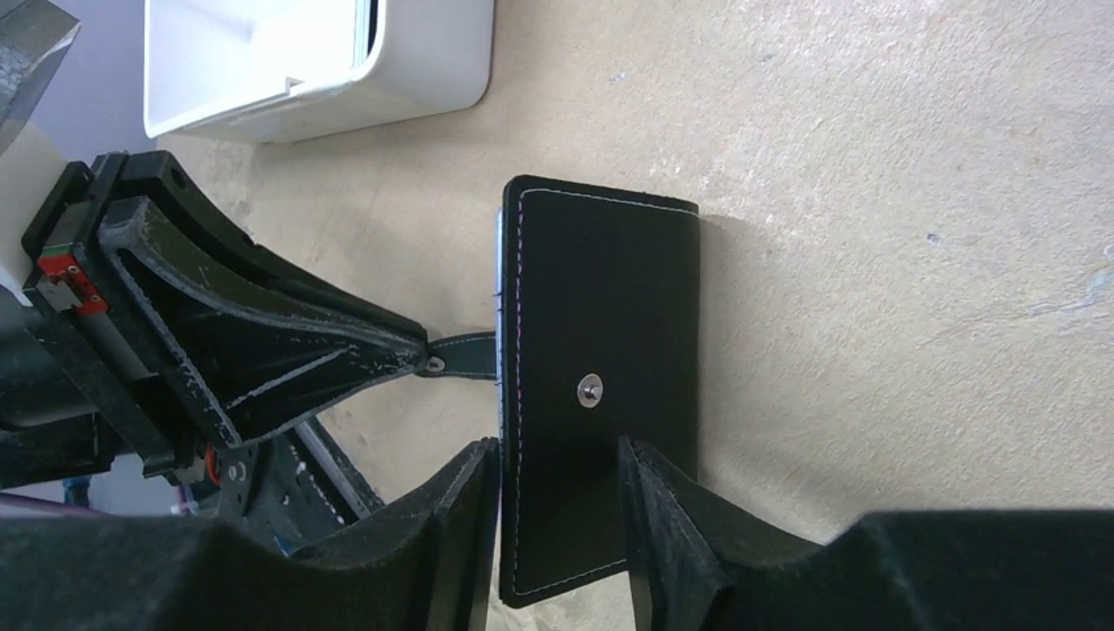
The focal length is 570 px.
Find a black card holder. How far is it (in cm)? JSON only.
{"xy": [601, 243], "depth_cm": 14.9}
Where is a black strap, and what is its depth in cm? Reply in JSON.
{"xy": [461, 354], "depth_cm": 25.4}
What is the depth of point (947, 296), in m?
0.143
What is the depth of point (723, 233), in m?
0.181
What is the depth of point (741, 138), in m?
0.176
